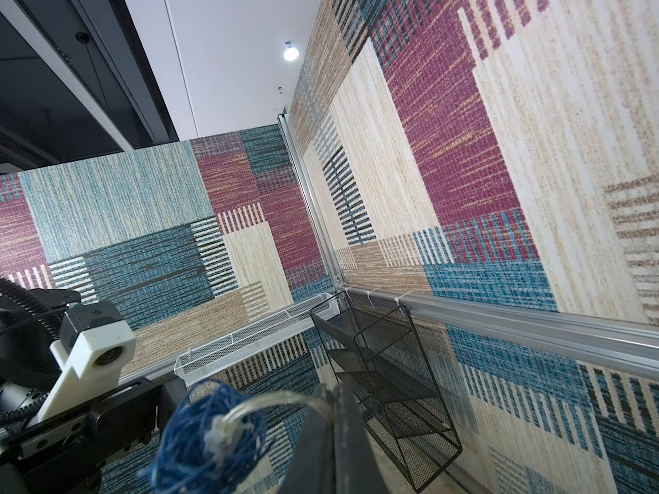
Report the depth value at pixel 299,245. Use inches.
about 35.7 inches

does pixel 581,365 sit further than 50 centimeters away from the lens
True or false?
false

